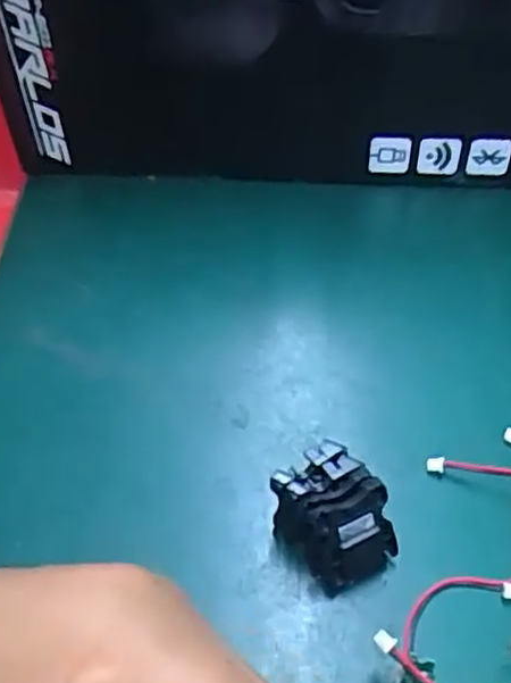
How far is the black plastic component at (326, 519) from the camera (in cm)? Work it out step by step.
Endpoints: (304, 456), (380, 575)
Actual size ≈ 3.7 cm
Size in the image = sqrt((380 - 304)^2 + (575 - 456)^2) = 141 px
Focal length ≈ 760 px
Distance = focal length * actual size / size in the image = 760 * 3.7 / 141 = 19.9 cm
